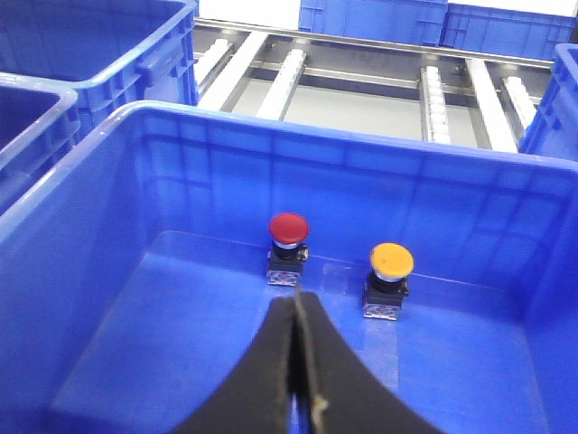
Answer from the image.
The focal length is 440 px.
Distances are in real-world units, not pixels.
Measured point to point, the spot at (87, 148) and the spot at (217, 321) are 19.9 centimetres apart.
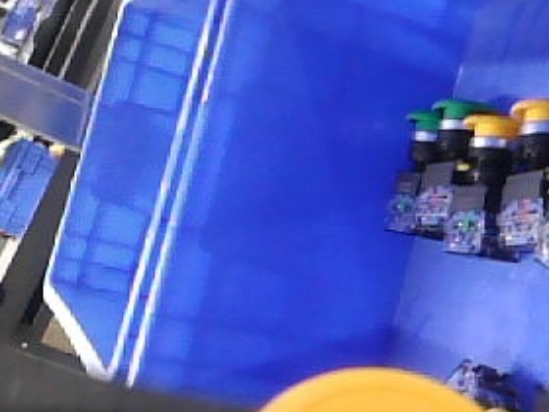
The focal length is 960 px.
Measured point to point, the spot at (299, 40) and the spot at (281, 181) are 8.6 centimetres apart.
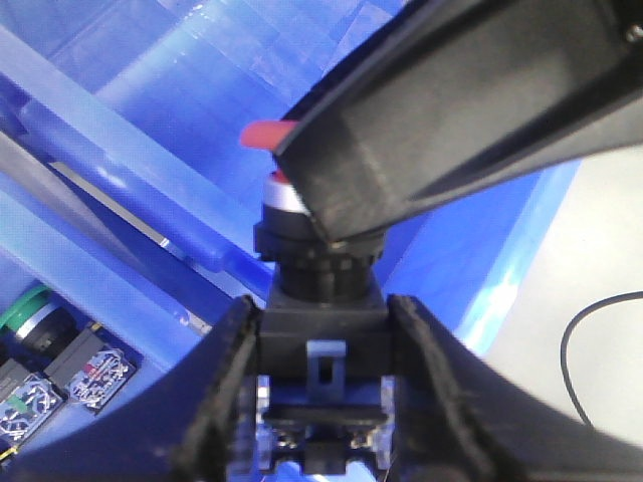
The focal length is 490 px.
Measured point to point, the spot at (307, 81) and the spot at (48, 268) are 28.5 centimetres apart.
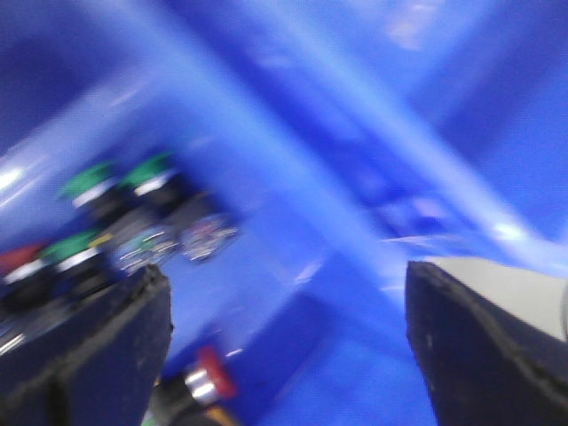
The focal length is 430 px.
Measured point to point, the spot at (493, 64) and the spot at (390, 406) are 32.8 centimetres apart.
